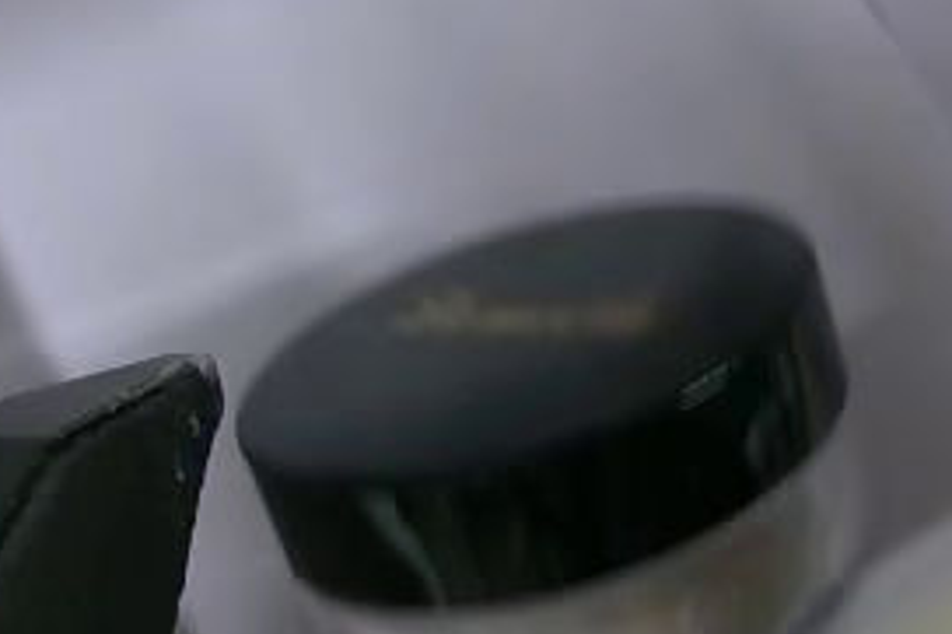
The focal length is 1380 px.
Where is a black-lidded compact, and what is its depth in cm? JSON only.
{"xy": [551, 471], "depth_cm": 10.1}
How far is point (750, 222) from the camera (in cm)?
12.5
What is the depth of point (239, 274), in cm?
16.9
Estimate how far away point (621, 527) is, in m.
0.102
